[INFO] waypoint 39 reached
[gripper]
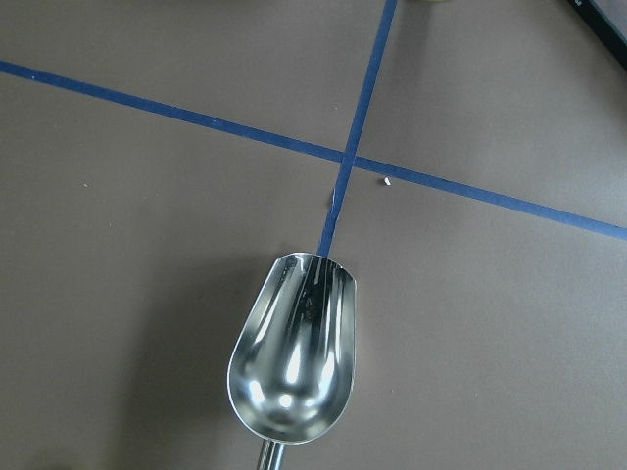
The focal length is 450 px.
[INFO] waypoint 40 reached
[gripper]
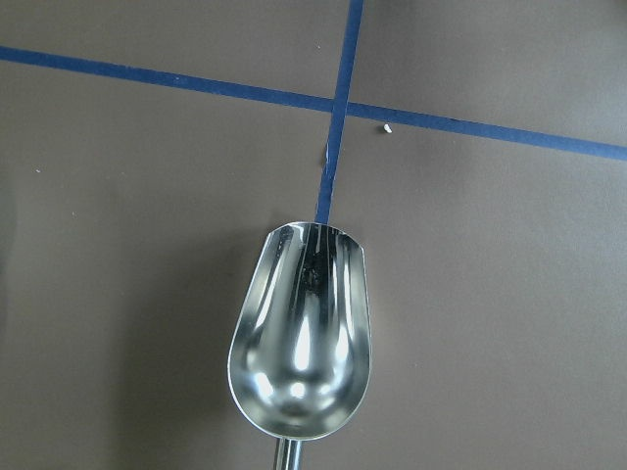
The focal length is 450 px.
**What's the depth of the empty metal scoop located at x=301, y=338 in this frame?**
322 mm

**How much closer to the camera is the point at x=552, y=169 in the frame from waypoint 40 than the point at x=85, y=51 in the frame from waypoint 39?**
53 mm

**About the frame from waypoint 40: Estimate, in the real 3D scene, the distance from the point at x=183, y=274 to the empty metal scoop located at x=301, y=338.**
103 mm

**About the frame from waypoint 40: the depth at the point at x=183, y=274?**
344 mm

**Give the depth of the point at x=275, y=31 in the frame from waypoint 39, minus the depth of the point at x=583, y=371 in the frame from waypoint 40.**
53 mm

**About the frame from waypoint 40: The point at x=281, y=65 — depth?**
342 mm

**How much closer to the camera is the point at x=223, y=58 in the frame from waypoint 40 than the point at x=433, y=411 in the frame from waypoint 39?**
52 mm

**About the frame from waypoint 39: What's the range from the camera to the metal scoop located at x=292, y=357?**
367 mm

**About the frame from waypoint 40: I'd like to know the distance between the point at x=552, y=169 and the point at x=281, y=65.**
222 mm

